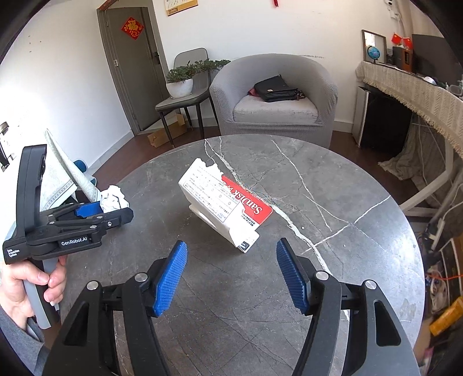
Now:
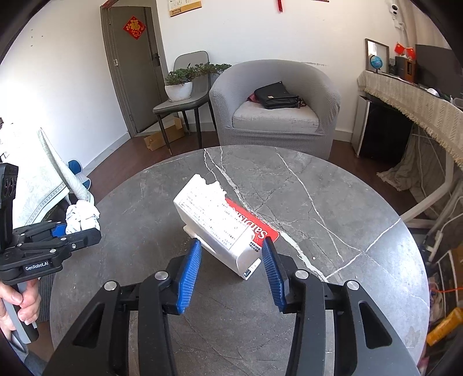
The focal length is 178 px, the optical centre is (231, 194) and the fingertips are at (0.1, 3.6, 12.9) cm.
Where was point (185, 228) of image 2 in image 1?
[190, 206]
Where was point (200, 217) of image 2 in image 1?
[201, 195]
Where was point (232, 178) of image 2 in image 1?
[230, 162]
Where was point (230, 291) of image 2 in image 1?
[226, 257]
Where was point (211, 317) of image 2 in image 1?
[209, 280]
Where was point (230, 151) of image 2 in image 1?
[228, 140]
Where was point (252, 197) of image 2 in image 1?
[247, 177]
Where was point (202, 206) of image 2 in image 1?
[202, 186]
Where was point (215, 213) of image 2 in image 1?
[213, 191]
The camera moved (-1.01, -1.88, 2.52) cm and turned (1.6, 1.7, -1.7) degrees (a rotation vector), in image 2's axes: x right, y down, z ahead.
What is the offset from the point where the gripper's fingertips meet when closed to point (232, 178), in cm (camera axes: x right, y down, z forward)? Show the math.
Match in image 1: (230, 162)
Lens distortion: small
Without the rotation = (230, 162) rotated by (-1.6, -1.7, 1.7) degrees = (226, 167)
Disparity in y = 167 - 178 = -11 px
Pixels from centre = 167 - 194 = -27 px
Depth = (focal length * move down - pixels from centre * move ahead) / disparity = (178 * (-1.88) - (-27) * 2.52) / (-11) = (-334.64 - (-68.04)) / (-11) = -266.6 / (-11) = 24.2 cm
Right of the camera = (x - centre x) * depth / focal length = (232 - 231) * 24.2 / 178 = 0.1 cm
Down from the camera = (y - centre y) * depth / focal length = (178 - 194) * 24.2 / 178 = -2.2 cm
Offset = (right, down, depth) - fingertips = (0.1, -2.2, 24.2) - (0.1, 3.6, 12.9) = (0.0, -5.8, 11.3) cm
Between the fingers? no
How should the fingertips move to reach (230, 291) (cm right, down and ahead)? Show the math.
Match in image 1: (226, 257)
Lens distortion: too large to triangulate
Depth: about 13.6 cm
Right of the camera: about -0.1 cm
Down from the camera: about 8.3 cm
Offset = (right, down, depth) - fingertips = (-0.1, 8.3, 13.6) - (0.1, 3.6, 12.9) = (-0.2, 4.7, 0.7) cm
Between the fingers? no
